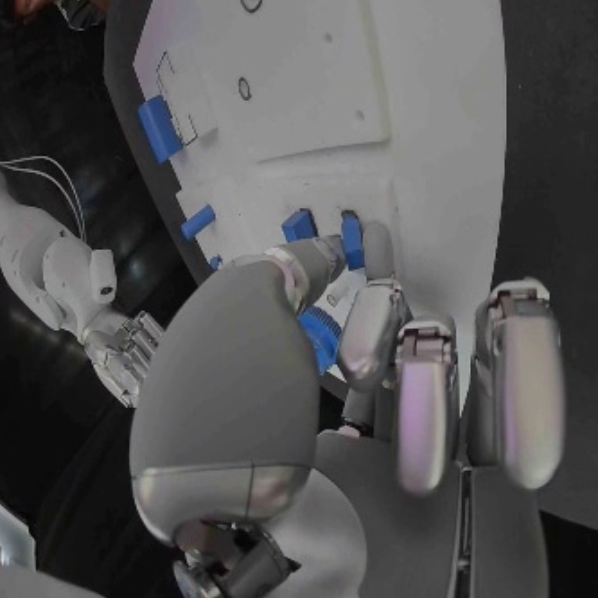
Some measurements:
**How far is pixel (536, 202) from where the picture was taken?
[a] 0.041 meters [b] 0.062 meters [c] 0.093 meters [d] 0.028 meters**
b

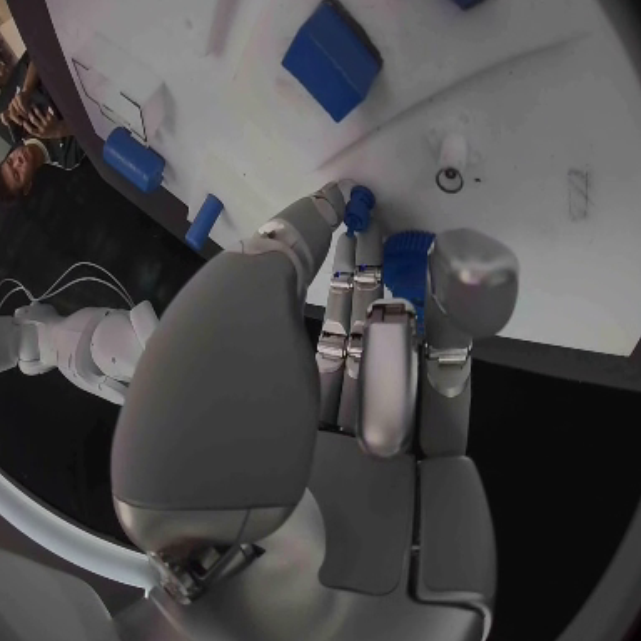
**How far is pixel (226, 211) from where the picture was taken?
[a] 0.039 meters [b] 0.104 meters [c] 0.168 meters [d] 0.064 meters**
c

